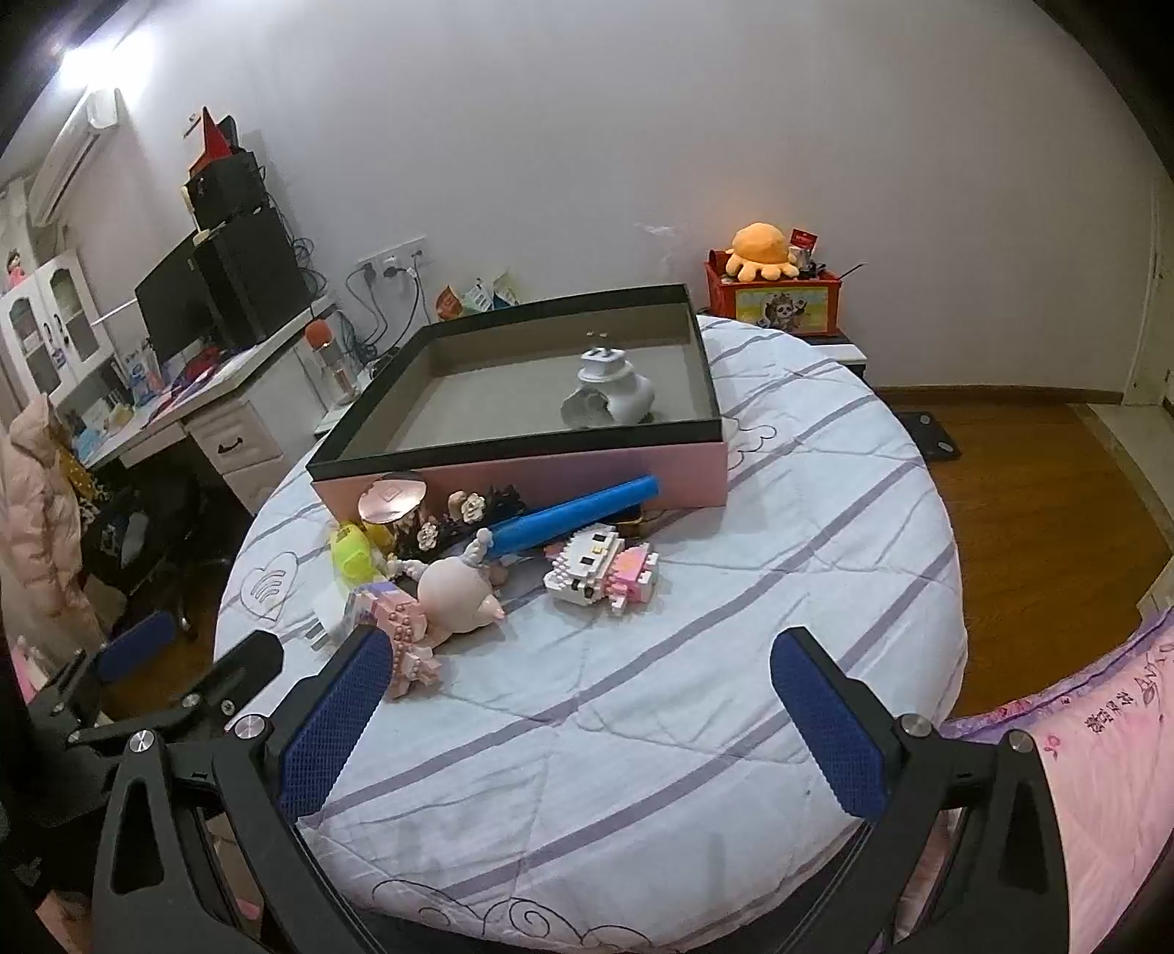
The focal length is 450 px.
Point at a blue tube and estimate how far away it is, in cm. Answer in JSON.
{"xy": [523, 531], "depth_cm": 23.4}
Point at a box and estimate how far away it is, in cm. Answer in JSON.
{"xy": [800, 306], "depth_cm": 96.3}
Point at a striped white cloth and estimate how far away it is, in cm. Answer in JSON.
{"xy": [596, 780], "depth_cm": 16.1}
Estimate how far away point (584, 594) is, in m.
0.218
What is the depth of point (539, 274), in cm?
118.3
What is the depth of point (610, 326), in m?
0.423
